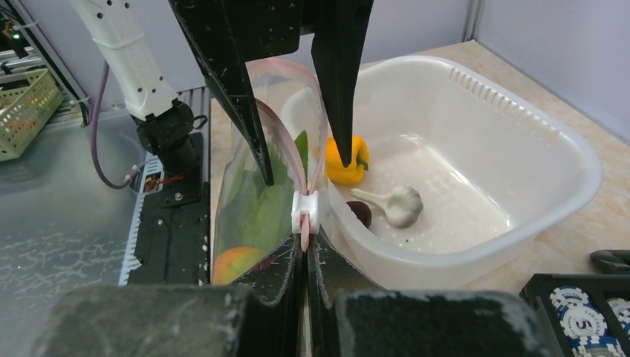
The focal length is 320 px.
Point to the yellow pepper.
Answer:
[342, 174]

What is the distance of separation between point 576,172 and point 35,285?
72.1 centimetres

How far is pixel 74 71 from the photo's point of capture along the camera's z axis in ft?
2.454

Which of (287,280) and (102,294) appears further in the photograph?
(287,280)

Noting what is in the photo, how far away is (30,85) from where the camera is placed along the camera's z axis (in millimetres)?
764

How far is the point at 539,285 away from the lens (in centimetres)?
34.2

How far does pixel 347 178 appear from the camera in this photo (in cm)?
51.2

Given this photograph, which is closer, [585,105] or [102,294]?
[102,294]

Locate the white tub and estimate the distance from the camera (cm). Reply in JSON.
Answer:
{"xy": [520, 126], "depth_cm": 40.4}

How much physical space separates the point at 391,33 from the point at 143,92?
64.8 cm

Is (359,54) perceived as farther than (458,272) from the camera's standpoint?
No

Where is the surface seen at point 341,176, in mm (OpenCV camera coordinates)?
(42, -7, 512)

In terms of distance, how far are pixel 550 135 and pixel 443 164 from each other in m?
0.188

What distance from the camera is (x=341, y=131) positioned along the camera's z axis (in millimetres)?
172

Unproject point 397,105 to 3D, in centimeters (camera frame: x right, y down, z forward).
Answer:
(14.5, -13.1, 56.3)

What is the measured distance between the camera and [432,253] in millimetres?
436

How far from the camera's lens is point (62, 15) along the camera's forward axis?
677 mm

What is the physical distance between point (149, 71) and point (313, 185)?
0.430 metres

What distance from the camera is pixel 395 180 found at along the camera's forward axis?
0.536 meters
